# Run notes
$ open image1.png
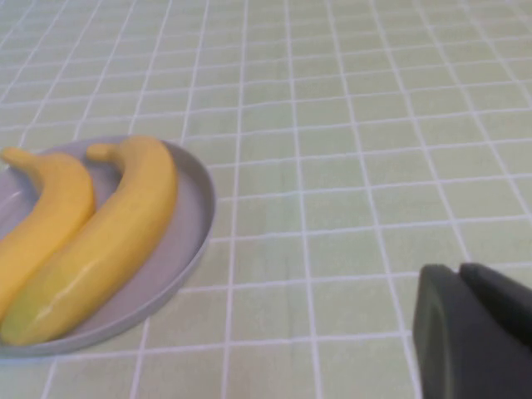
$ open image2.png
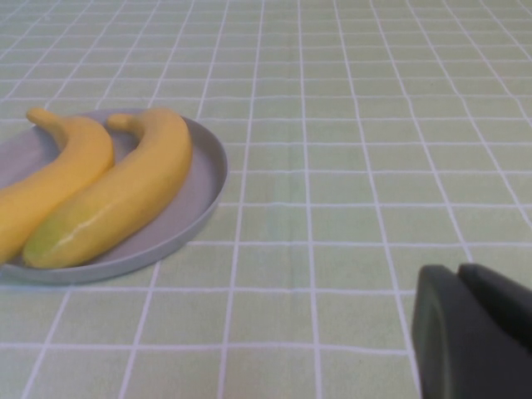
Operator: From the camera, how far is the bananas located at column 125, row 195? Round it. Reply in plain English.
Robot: Roughly 12 inches from the viewpoint.
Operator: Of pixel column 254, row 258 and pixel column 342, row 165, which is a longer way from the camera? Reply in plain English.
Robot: Pixel column 342, row 165 is more distant.
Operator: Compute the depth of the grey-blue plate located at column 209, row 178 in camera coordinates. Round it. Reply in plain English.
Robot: 15 inches or so.
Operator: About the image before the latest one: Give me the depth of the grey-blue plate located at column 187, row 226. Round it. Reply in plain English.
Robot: 14 inches from the camera.
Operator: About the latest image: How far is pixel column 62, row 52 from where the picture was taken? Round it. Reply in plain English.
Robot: I'd estimate 23 inches.
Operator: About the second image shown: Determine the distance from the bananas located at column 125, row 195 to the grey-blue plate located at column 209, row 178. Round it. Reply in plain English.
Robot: I get 3 inches.
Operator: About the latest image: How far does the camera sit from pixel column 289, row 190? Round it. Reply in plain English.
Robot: I'd estimate 15 inches.
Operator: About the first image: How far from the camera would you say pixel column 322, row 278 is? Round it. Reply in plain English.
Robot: I'd say 12 inches.
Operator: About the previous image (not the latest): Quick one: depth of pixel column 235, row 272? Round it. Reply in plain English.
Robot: Looks like 13 inches.
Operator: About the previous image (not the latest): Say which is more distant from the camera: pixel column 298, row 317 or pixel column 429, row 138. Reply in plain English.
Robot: Pixel column 429, row 138 is further away.
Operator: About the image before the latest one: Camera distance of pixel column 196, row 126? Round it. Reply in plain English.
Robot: It's 17 inches away.
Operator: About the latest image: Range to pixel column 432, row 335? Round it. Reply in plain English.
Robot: Depth: 4 inches.
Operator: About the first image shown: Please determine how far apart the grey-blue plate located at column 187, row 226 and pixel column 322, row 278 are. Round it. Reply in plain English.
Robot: Best guess: 4 inches.
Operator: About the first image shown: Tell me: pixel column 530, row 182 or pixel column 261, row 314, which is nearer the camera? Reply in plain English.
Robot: Pixel column 261, row 314, it seems.
